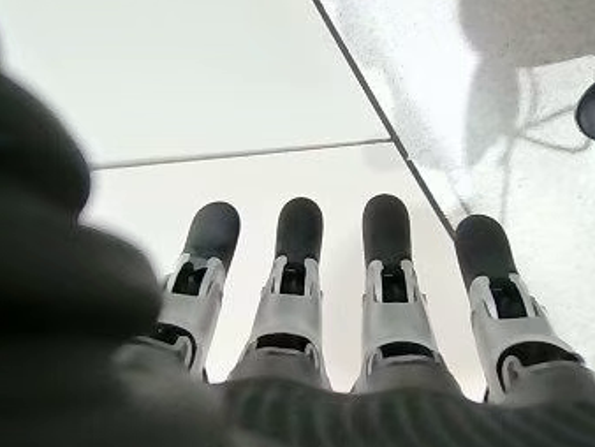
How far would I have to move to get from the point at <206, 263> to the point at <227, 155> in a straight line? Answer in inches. 7.0 in.
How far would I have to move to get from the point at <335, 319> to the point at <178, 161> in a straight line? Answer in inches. 4.8 in.
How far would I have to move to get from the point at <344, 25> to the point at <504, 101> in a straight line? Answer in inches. 7.6 in.
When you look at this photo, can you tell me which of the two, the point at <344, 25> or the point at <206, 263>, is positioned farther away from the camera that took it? The point at <344, 25>.
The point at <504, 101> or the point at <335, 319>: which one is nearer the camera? The point at <335, 319>.
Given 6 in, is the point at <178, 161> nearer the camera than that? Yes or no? No.
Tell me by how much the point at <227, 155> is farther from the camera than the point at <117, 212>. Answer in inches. 3.0 in.
